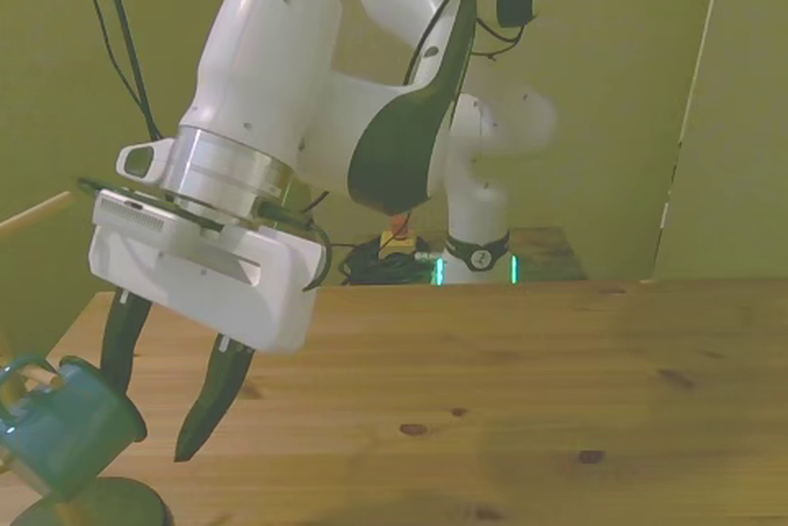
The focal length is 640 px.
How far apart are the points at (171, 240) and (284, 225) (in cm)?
9.2
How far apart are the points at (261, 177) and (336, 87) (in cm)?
11.7
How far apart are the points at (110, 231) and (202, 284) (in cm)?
10.5
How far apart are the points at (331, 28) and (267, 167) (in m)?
0.11
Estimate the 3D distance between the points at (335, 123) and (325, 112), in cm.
1.2
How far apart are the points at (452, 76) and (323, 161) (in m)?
0.14
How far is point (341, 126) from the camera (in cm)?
49.2
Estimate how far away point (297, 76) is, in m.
0.43
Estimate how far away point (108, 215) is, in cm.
49.1
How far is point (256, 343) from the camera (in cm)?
42.1
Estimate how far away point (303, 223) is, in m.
0.43
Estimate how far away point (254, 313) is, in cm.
42.3
